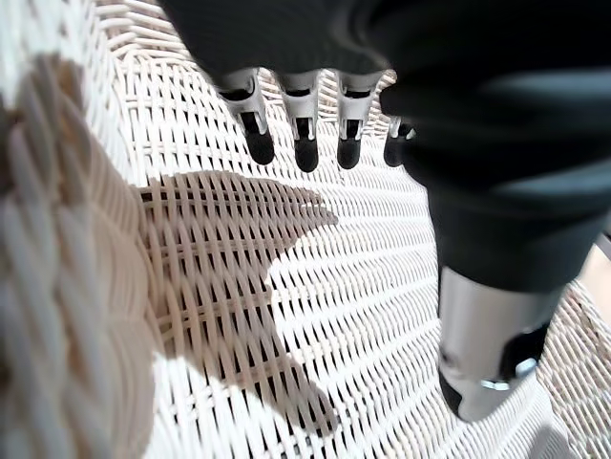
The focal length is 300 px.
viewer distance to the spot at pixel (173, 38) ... 6.7 inches
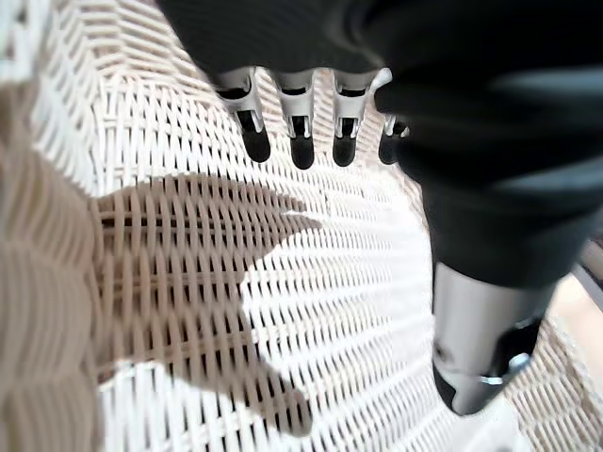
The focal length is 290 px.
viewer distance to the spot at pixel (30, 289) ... 2.8 inches
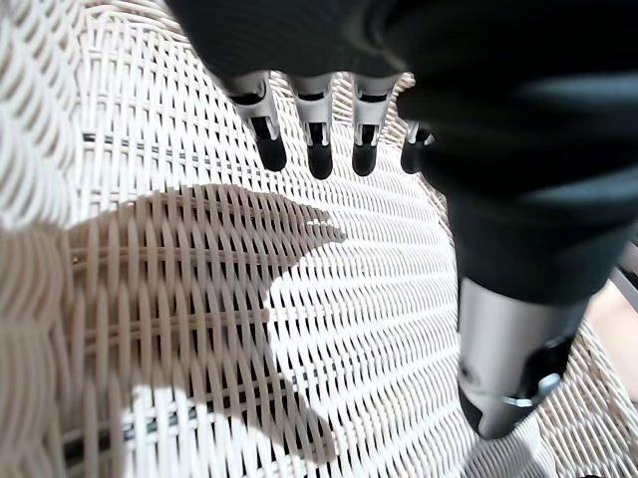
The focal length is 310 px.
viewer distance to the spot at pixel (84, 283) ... 4.2 inches
